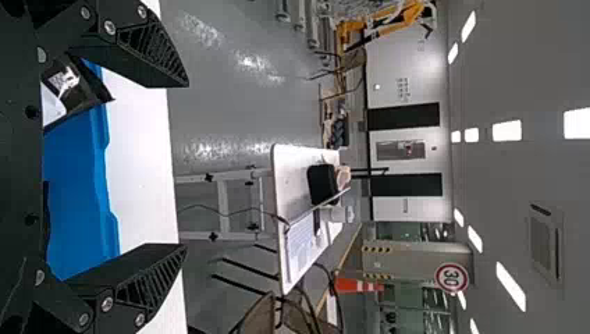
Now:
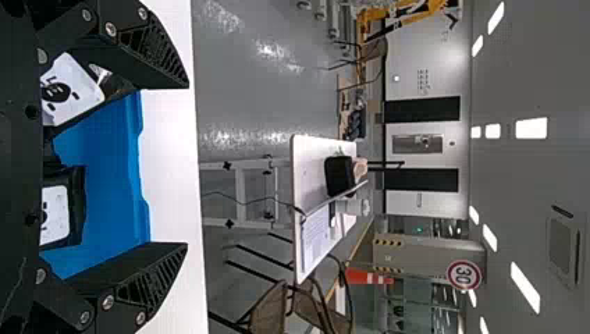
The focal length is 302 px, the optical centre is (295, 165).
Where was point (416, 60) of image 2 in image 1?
[395, 69]
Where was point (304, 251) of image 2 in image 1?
[289, 260]
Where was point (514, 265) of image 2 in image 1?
[499, 265]
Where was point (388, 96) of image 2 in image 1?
[370, 104]
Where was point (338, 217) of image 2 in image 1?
[323, 225]
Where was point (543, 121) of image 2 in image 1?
[517, 124]
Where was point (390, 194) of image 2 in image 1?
[376, 200]
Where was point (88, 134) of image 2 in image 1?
[51, 149]
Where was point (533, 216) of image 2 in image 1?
[514, 216]
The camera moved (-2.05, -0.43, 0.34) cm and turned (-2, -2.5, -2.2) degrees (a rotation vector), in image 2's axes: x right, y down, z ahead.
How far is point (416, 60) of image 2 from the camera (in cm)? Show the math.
In image 1: (395, 69)
Lens distortion: small
Corrected for the turn = (395, 69) rotated by (2, 2.5, 2.2) degrees = (415, 60)
Shift in x = 415 - 416 = -1 px, too small to triangulate
Depth: about 902.6 cm
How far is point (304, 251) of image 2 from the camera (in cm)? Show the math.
In image 1: (289, 260)
Lens distortion: small
Corrected for the turn = (289, 260) rotated by (2, 2.5, 2.2) degrees = (299, 248)
Shift in x = 299 - 304 = -5 px, too small to triangulate
Depth: about 122.8 cm
